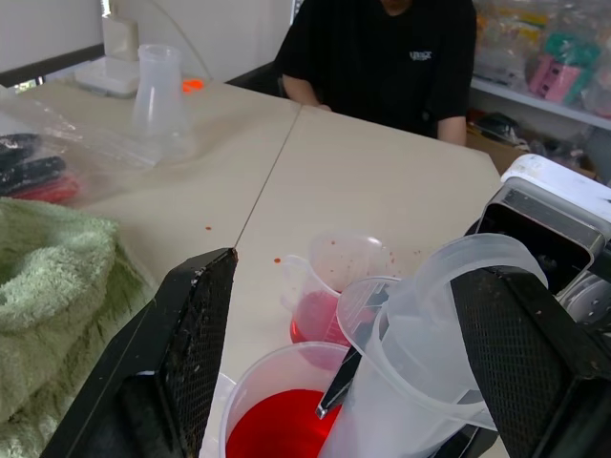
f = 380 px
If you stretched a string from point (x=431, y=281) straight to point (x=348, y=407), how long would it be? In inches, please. About 2.6 inches, straight-line.
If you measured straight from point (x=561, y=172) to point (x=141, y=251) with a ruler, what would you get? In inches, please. They're about 13.0 inches apart.
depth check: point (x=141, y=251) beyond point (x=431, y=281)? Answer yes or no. Yes
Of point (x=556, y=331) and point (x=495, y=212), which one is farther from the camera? Probably point (x=495, y=212).
